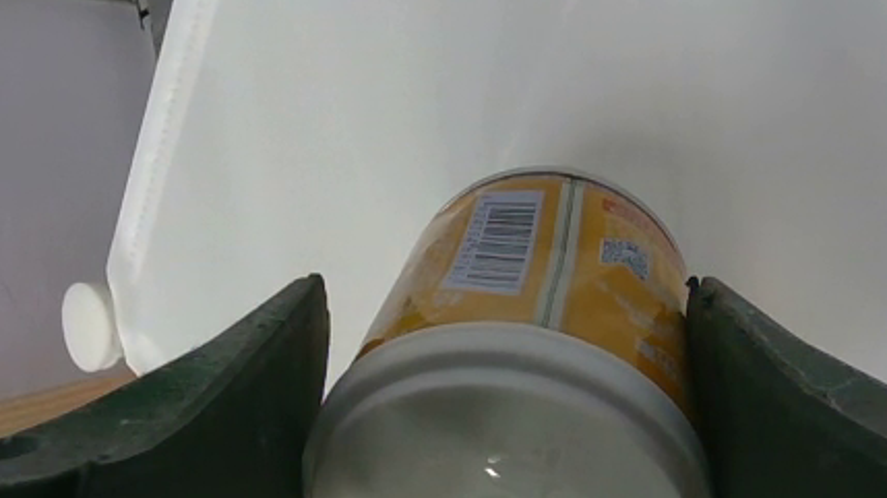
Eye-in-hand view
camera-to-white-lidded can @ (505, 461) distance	0.101 metres
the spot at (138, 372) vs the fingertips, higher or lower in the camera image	lower
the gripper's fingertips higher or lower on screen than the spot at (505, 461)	higher
